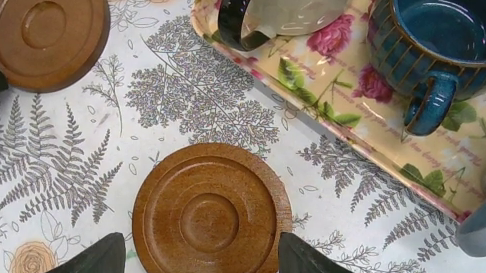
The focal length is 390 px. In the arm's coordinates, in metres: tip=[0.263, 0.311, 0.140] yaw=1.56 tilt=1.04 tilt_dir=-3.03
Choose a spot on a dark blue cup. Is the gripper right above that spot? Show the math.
Dark blue cup: at (445, 38)
Where the gripper would land: (239, 248)
Error right in the picture ~ 0.135 m
Error up in the picture ~ 0.130 m
Picture right, in the arm's axes = (cos(yaw), sin(yaw)) = (cos(1.56), sin(1.56)) = (0.011, 1.000)
Picture up, in the arm's axes = (-sin(yaw), cos(yaw)) = (-1.000, 0.011)
Move = error right * picture right + error up * picture up = 0.135 * (0.011, 1.000) + 0.130 * (-1.000, 0.011) = (-0.129, 0.136) m
New position = tip + move = (0.263, 0.311) + (-0.129, 0.136) = (0.134, 0.447) m
Length of the move = sqrt((-0.129)**2 + 0.136**2) = 0.187 m
Lined up (within 0.02 m)? 0.187 >= 0.02, so no
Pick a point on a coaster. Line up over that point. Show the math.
Coaster: at (211, 213)
Where the gripper would land: (239, 248)
Error right in the picture ~ -0.019 m
Error up in the picture ~ 0.024 m
Picture right, in the arm's axes = (cos(yaw), sin(yaw)) = (cos(1.56), sin(1.56)) = (0.011, 1.000)
Picture up, in the arm's axes = (-sin(yaw), cos(yaw)) = (-1.000, 0.011)
Move = error right * picture right + error up * picture up = -0.019 * (0.011, 1.000) + 0.024 * (-1.000, 0.011) = (-0.024, -0.019) m
New position = tip + move = (0.263, 0.311) + (-0.024, -0.019) = (0.239, 0.292) m
Length of the move = sqrt((-0.024)**2 + (-0.019)**2) = 0.031 m
Lined up before the move (within 0.02 m)? 0.031 >= 0.02, so no
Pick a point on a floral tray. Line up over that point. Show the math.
Floral tray: at (322, 73)
Where the gripper would land: (239, 248)
Error right in the picture ~ 0.059 m
Error up in the picture ~ 0.118 m
Picture right, in the arm's axes = (cos(yaw), sin(yaw)) = (cos(1.56), sin(1.56)) = (0.011, 1.000)
Picture up, in the arm's axes = (-sin(yaw), cos(yaw)) = (-1.000, 0.011)
Move = error right * picture right + error up * picture up = 0.059 * (0.011, 1.000) + 0.118 * (-1.000, 0.011) = (-0.117, 0.060) m
New position = tip + move = (0.263, 0.311) + (-0.117, 0.060) = (0.146, 0.371) m
Length of the move = sqrt((-0.117)**2 + 0.060**2) = 0.131 m
Lined up before the move (within 0.02 m)? 0.131 >= 0.02, so no
